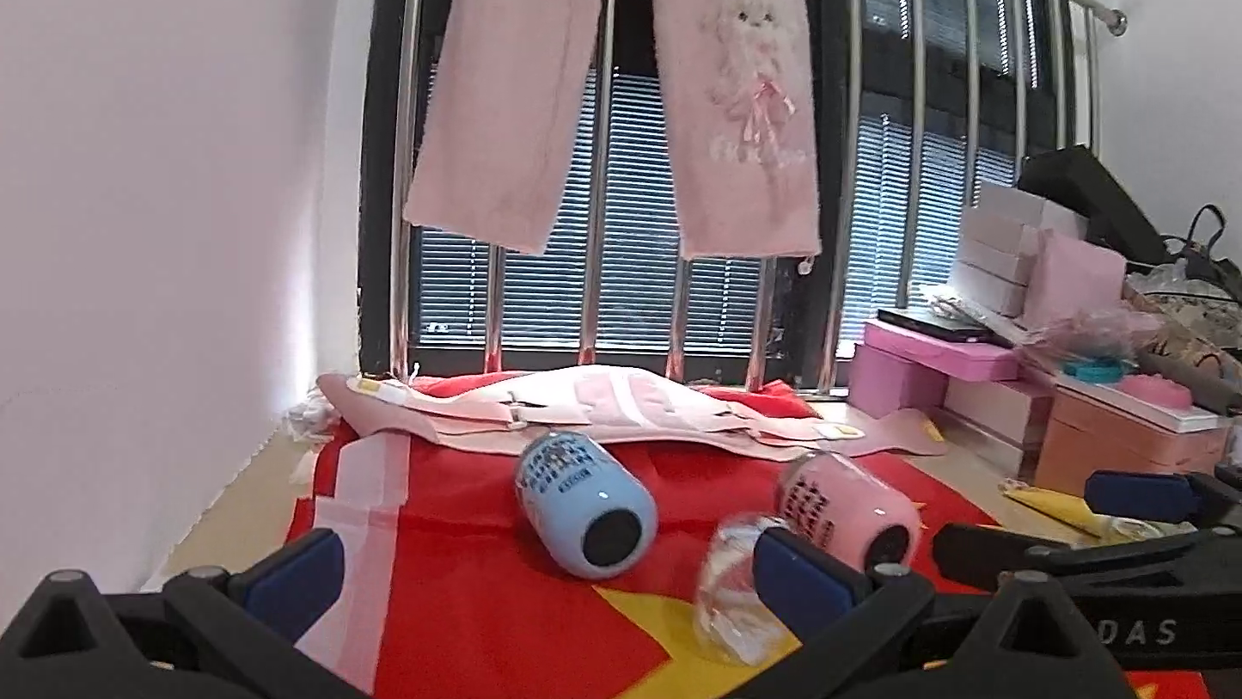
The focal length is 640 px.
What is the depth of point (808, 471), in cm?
46.8
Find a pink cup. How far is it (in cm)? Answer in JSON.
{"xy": [843, 509], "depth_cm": 41.5}
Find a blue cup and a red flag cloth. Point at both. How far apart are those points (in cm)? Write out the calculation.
Blue cup: at (595, 517), depth ~ 41.5 cm
Red flag cloth: at (456, 610), depth ~ 39.0 cm
Difference in the image plane ~ 10.6 cm
Depth difference = 41.5 - 39.0 = 2.5 cm
Distance = sqrt(difference in the image plane**2 + depth difference**2) = sqrt(10.6**2 + 2.5**2) = 10.9 cm
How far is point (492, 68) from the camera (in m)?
0.698
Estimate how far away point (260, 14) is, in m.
0.530
